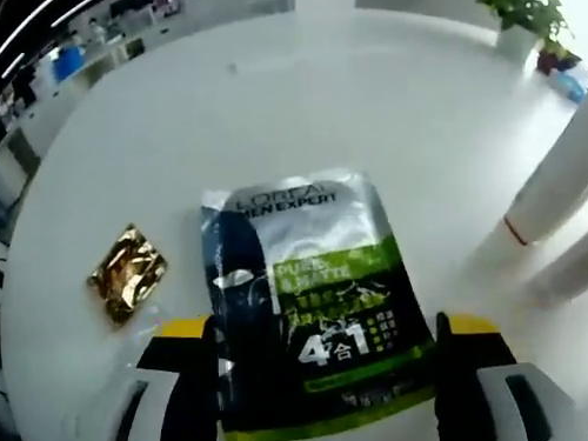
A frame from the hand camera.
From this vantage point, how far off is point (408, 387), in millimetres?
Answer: 91
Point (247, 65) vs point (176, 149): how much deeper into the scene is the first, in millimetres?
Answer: 111
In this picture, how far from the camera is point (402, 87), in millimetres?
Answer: 253
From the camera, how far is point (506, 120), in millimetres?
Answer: 214
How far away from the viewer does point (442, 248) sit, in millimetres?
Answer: 132
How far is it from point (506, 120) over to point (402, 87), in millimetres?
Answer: 149
